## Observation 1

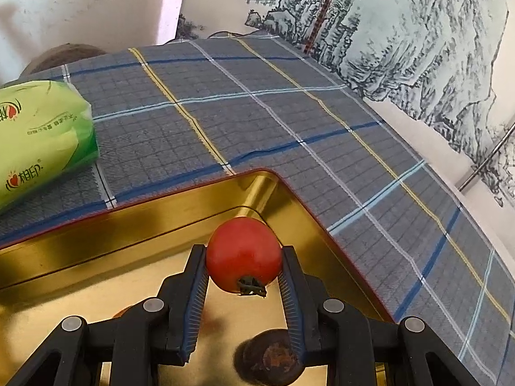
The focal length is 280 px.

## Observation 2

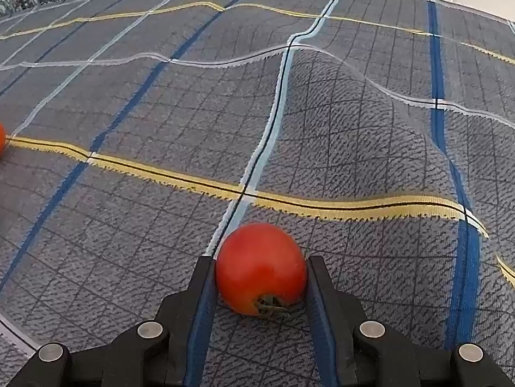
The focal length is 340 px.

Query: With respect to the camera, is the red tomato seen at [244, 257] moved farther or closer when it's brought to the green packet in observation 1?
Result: farther
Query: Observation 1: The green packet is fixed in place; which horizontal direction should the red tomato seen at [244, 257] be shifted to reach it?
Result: left
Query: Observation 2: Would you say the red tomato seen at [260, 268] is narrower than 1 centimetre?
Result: no
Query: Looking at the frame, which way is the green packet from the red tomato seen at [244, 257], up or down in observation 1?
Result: up
